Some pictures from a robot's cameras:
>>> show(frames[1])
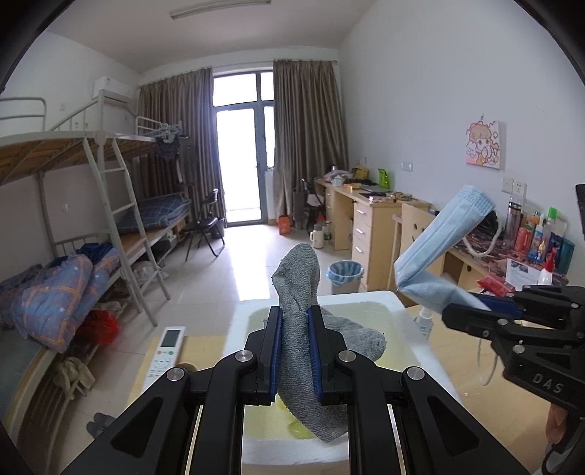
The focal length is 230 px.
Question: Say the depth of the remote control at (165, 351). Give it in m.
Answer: around 0.33 m

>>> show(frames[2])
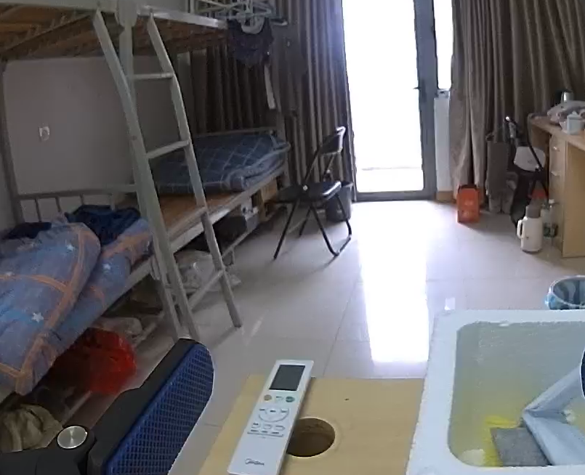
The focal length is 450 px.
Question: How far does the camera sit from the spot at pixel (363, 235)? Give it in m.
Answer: around 3.07 m

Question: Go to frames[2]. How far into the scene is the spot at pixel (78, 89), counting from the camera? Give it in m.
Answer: around 2.56 m

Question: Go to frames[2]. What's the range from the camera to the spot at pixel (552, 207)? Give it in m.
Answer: around 2.36 m

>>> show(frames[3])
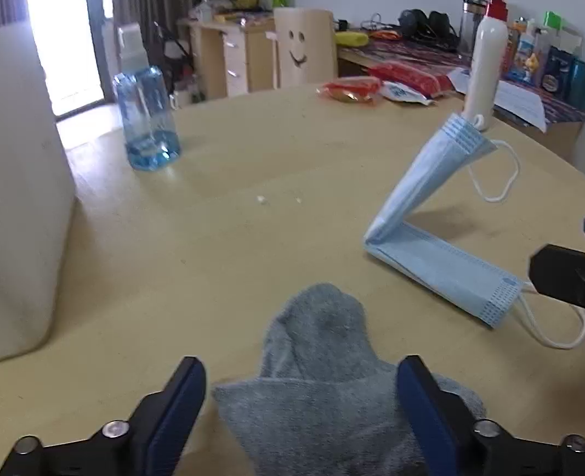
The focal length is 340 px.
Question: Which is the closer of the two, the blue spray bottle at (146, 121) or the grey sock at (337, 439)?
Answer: the grey sock

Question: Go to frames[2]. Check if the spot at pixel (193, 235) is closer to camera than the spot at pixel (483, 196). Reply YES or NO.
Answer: YES

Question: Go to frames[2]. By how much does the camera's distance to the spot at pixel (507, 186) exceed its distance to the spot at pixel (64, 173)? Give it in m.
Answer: around 0.40 m

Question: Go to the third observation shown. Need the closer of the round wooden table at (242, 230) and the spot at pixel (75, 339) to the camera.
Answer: the spot at pixel (75, 339)

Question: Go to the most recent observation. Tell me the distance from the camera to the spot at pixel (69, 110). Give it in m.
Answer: around 2.79 m

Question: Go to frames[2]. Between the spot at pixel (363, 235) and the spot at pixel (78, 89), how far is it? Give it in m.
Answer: around 2.18 m

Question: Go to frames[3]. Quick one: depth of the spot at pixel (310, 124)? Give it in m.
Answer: around 0.34 m

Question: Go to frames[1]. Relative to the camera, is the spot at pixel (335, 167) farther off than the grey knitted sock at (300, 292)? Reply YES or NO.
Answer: YES

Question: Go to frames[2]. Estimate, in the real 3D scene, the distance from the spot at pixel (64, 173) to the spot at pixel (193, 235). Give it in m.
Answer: around 1.10 m

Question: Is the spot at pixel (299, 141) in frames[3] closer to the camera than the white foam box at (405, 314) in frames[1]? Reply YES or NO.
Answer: NO

